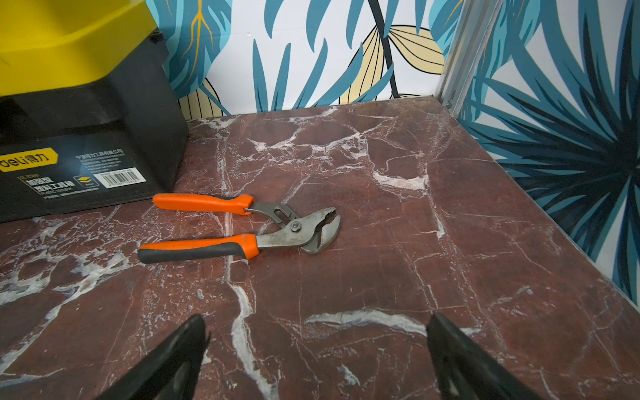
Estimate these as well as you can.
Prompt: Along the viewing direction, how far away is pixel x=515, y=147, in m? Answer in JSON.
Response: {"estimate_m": 0.324}

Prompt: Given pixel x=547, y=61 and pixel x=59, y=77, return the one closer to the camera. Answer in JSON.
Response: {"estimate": "pixel x=59, y=77"}

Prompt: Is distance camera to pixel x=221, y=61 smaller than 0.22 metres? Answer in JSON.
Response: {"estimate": false}

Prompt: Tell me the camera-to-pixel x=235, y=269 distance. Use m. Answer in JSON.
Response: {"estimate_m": 0.210}

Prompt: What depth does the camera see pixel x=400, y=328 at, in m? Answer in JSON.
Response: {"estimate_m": 0.172}

